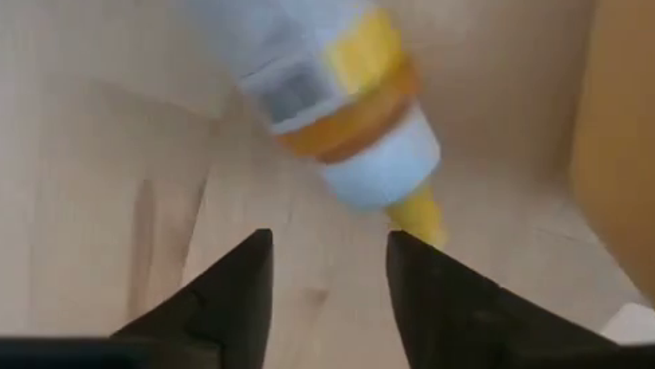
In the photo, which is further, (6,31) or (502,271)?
(502,271)

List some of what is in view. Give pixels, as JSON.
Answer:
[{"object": "yellow-banded bottle", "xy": [314, 71]}]

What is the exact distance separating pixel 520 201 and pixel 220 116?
0.090 metres

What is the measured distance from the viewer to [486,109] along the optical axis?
121mm

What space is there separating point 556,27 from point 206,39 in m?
0.088

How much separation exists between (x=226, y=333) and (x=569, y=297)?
12.9 cm

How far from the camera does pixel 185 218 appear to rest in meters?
0.130

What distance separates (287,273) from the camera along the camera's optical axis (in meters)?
0.139

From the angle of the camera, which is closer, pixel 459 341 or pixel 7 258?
pixel 459 341

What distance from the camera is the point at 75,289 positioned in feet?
0.455

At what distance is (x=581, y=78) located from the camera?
11.8 cm

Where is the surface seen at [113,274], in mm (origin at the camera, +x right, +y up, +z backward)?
(-70, -29, -137)

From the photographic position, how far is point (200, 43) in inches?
4.31

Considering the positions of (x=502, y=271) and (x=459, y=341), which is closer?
(x=459, y=341)

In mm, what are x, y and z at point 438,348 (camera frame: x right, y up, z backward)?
(20, -30, -81)

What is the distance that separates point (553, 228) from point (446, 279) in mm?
73

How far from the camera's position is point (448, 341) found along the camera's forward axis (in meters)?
0.077

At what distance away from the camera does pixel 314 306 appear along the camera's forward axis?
0.477 feet
